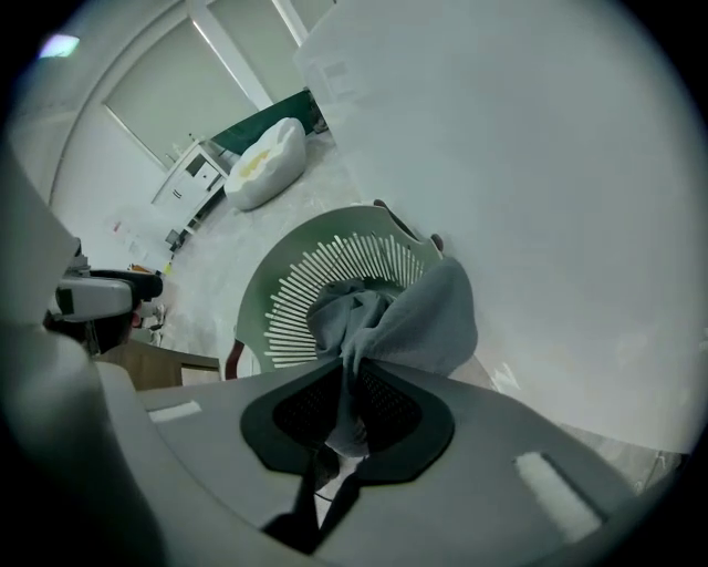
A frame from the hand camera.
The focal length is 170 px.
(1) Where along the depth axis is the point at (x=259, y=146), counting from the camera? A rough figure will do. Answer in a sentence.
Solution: The point at (x=259, y=146) sits 1179 mm from the camera.
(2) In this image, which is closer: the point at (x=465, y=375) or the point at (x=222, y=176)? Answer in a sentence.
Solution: Checking the point at (x=465, y=375) against the point at (x=222, y=176), the one with less depth is the point at (x=465, y=375).
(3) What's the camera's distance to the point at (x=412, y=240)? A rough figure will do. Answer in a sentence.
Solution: Measured from the camera, the point at (x=412, y=240) is 264 mm away.
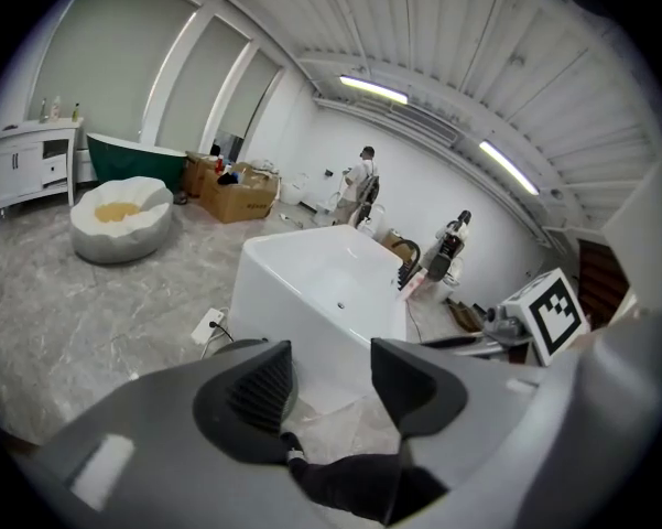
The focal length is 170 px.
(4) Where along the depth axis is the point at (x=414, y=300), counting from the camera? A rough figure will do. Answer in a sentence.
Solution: The point at (x=414, y=300) sits 2574 mm from the camera.
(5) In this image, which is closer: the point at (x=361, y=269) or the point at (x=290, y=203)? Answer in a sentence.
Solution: Checking the point at (x=361, y=269) against the point at (x=290, y=203), the one with less depth is the point at (x=361, y=269).
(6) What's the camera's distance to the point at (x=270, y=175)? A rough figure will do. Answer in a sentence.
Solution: Measured from the camera, the point at (x=270, y=175) is 1869 mm away.
